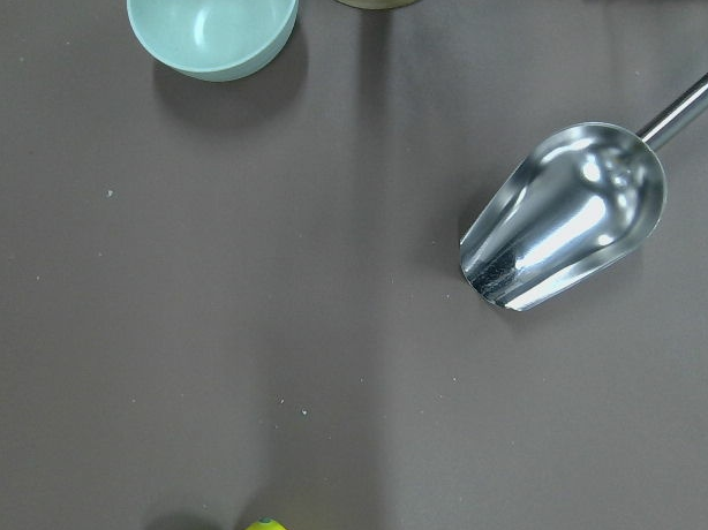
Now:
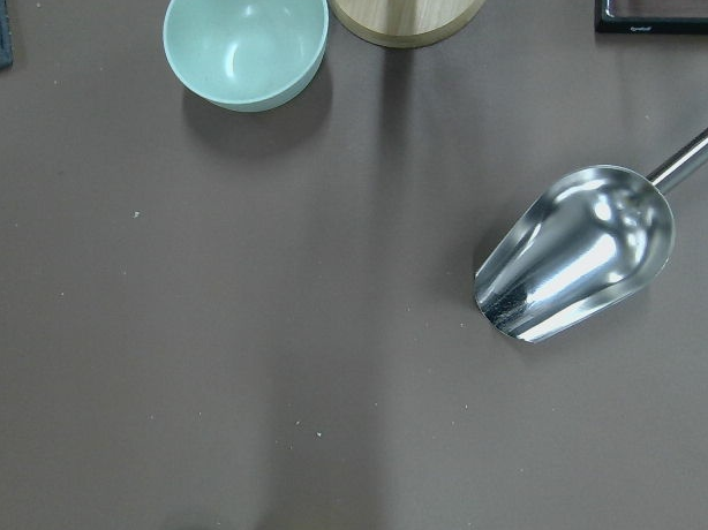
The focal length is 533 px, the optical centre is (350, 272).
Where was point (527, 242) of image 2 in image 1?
[513, 206]
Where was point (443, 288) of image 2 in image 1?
[428, 258]
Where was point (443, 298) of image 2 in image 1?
[428, 269]
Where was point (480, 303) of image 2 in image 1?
[466, 272]
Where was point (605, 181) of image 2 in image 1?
[594, 140]
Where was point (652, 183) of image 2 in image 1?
[642, 140]
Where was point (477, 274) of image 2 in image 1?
[463, 242]
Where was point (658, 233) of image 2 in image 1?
[650, 192]
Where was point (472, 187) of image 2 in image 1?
[455, 152]
